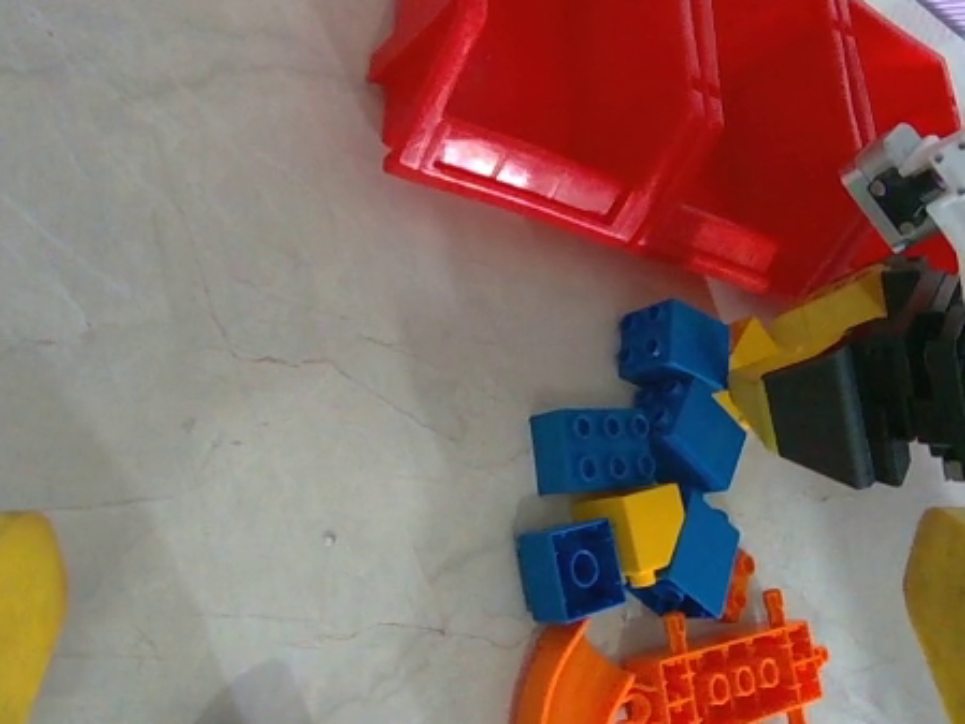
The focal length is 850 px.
Query: Shifting the gripper to the camera's right: is that moving closer to the orange lego located at (699, 694)?
1. no 2. yes
Result: 2
Query: If the robot collected items in top-down order as shown in the photo, which of the orange lego located at (699, 694) or the blue brick located at (671, 340) would be collected earlier?
1. the blue brick 2. the orange lego
Result: 1
Query: If the blue cube located at (695, 583) were pushed sideways toward the image's nearest edge, would it go left or right?
1. right 2. left
Result: 1
